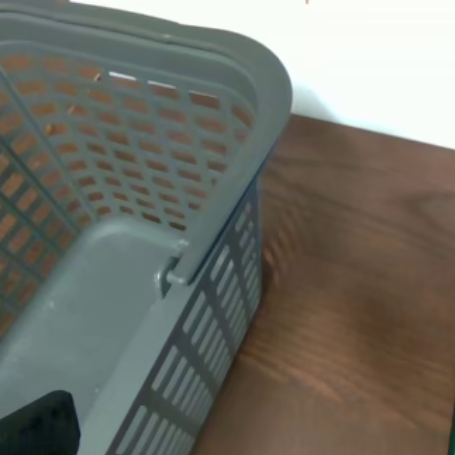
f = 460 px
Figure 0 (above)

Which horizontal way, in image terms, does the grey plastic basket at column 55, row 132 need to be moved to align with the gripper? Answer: right
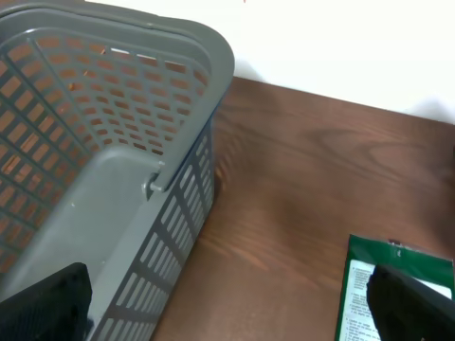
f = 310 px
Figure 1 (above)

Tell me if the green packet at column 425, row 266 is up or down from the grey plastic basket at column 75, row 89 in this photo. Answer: down
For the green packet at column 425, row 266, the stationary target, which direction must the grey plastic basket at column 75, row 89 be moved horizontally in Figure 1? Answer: right
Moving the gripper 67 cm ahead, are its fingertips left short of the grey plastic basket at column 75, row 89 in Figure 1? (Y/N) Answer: N
